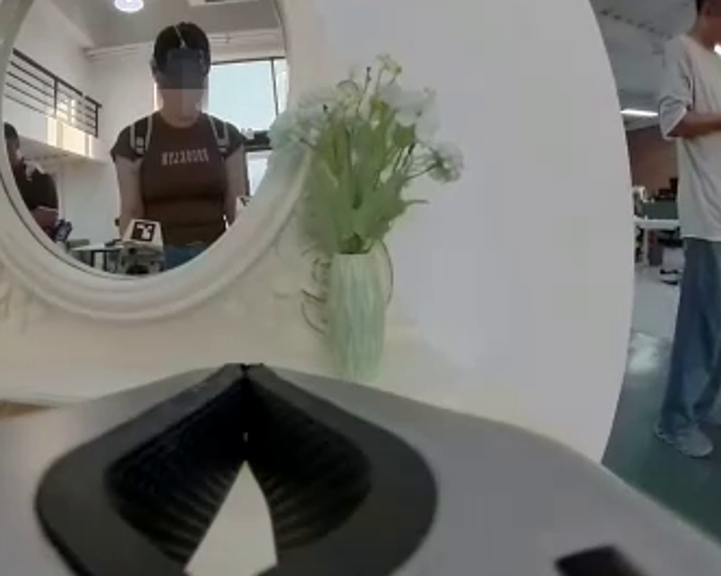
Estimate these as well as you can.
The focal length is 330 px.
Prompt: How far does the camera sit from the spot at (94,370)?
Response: 30.3 cm

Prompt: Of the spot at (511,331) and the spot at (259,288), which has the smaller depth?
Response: the spot at (259,288)

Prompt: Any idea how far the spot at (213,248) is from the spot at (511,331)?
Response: 42.2 cm

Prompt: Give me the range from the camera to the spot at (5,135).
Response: 24.3 cm

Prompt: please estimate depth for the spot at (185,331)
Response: 36.3 cm

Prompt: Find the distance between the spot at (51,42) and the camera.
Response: 23.3 cm

